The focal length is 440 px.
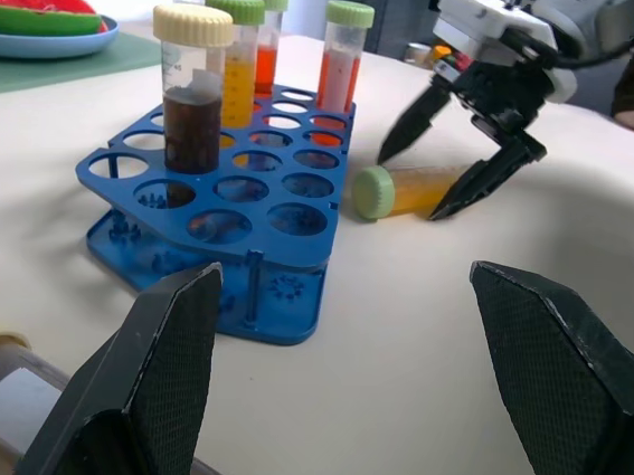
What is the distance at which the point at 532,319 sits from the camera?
0.08 metres

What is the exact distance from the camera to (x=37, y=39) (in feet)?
1.43

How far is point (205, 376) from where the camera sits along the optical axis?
0.09 m

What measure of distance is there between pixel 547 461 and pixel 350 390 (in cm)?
11.6

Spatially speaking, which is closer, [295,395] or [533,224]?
[295,395]

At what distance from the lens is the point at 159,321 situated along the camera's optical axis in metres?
0.07

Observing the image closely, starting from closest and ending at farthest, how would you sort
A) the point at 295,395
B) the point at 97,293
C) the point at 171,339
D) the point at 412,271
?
1. the point at 171,339
2. the point at 295,395
3. the point at 97,293
4. the point at 412,271

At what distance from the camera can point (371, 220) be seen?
0.30 metres

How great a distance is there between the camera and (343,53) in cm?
32.5

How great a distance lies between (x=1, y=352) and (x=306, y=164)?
178 millimetres

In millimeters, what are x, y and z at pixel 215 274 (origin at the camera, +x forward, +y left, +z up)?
(101, 23, -8)

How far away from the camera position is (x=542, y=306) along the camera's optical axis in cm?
7.5

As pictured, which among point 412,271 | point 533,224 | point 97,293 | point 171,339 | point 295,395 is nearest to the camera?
point 171,339

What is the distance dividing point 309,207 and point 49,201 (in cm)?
16.2

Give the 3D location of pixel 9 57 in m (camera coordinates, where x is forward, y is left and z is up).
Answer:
(0.471, 0.334, 0.196)

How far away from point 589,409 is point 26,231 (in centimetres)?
26.4

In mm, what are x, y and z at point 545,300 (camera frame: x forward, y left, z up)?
(76, -39, -11)

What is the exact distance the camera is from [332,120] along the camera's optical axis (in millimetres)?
341

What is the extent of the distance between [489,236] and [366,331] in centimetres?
13.8

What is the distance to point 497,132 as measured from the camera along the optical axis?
304 millimetres

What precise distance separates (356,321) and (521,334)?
140 mm
